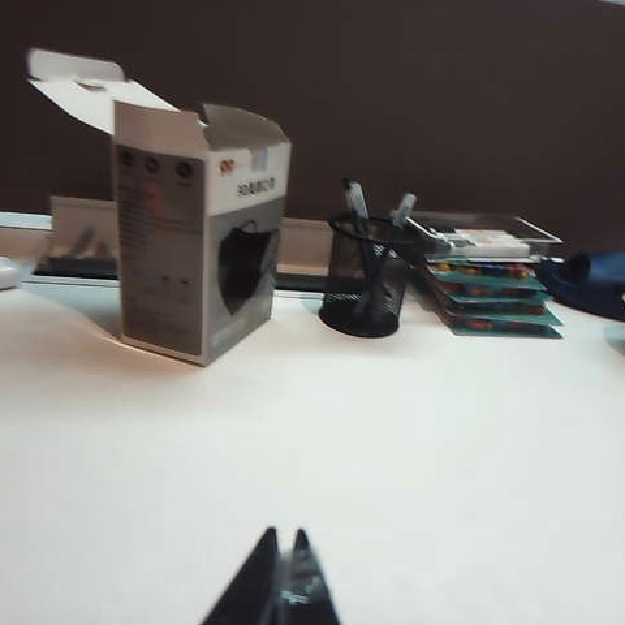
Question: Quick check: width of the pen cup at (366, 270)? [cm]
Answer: 7.6 centimeters

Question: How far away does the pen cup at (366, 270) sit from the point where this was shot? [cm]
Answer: 55.3 centimeters

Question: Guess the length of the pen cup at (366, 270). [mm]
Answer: 120 millimeters

